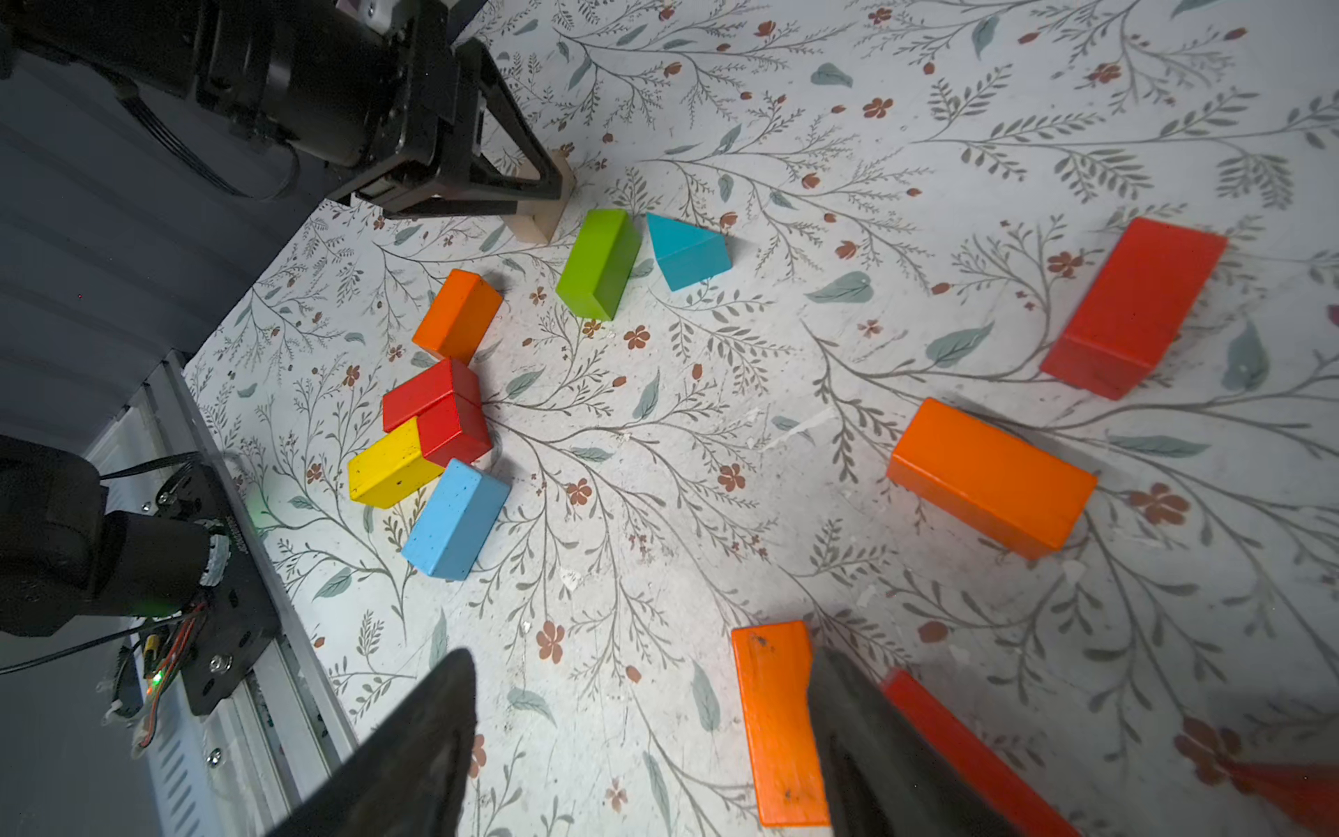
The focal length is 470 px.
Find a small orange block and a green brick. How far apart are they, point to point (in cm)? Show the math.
Small orange block: at (448, 335), depth ≈ 32.2 cm
Green brick: at (607, 245), depth ≈ 29.5 cm
Offset across the image ≈ 12.1 cm
Depth offset = 32.2 − 29.5 = 2.7 cm
Straight-line distance = √(offset across the image² + depth offset²) = √(12.1² + 2.7²) = 12.4 cm
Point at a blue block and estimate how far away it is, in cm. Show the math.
Location: (453, 527)
Edges: (425, 508), (485, 539)
Apparent span = √((485 − 425)² + (539 − 508)²) = 68 px
Physical span ≈ 3.8 cm
Depth = focal length × physical span / apparent span = 470 × 3.8 / 68 = 26.3 cm
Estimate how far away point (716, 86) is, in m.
0.357
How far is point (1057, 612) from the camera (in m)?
0.177
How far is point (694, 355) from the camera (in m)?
0.276
